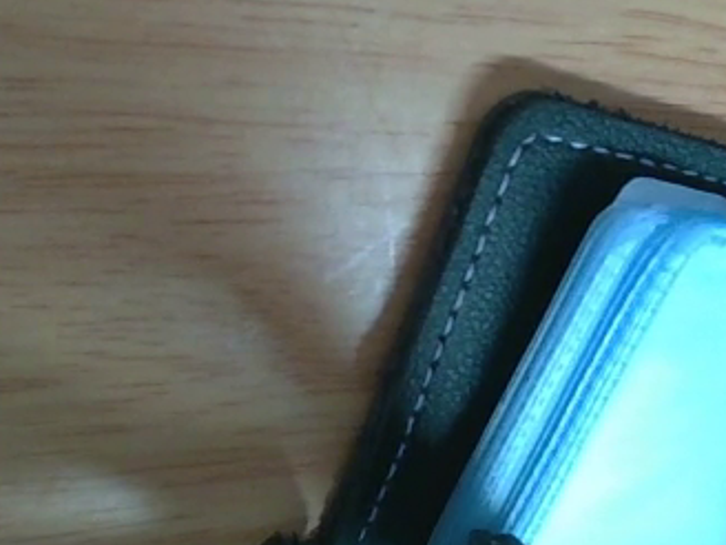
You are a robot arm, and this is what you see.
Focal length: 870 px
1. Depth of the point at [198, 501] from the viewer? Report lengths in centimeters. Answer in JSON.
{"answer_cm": 8.7}
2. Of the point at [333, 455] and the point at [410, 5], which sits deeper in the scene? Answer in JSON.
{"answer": "point at [333, 455]"}
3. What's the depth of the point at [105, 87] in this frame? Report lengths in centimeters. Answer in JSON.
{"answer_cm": 6.5}
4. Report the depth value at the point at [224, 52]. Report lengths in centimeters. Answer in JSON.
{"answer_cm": 6.7}
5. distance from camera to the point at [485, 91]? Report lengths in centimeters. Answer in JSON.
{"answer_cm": 7.7}
